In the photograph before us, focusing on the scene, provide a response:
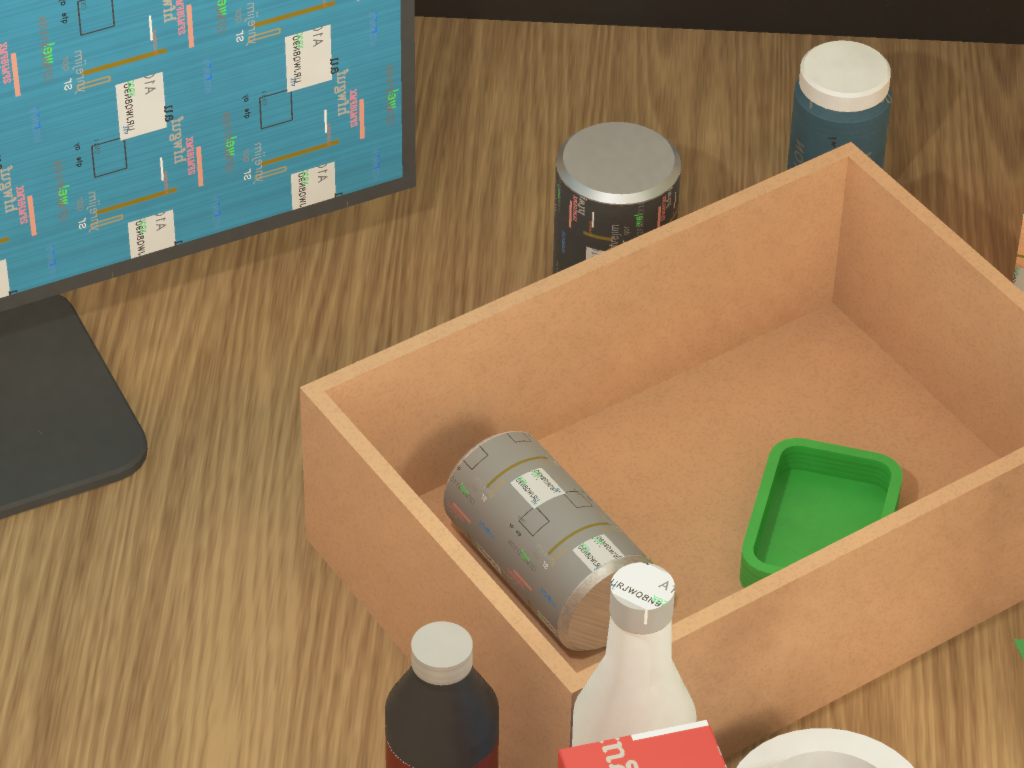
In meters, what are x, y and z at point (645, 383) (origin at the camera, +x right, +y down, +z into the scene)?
(0.079, 0.000, 1.966)

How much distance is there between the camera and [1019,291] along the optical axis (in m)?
1.863

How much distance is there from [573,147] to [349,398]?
0.801 ft

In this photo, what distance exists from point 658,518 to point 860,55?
34.4 centimetres

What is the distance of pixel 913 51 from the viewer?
7.249 ft

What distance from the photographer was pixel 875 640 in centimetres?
178.9

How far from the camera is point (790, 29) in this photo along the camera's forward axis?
221.9 cm

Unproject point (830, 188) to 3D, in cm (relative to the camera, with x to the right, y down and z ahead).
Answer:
(18.8, -11.5, 195.5)

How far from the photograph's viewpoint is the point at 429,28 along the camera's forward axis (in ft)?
7.283

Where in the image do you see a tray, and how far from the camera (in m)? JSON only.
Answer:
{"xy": [814, 502], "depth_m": 1.901}

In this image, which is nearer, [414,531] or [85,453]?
[414,531]

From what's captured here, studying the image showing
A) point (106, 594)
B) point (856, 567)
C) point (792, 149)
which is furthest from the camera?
point (792, 149)

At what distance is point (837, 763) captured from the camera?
1.721 meters

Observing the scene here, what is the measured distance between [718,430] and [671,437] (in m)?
0.029

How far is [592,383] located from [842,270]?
0.180 meters

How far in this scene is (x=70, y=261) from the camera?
1.895 meters

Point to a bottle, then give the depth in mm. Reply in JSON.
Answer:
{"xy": [635, 663], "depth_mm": 1565}

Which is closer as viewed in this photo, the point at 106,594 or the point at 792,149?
the point at 106,594

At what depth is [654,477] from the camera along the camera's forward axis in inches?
75.51
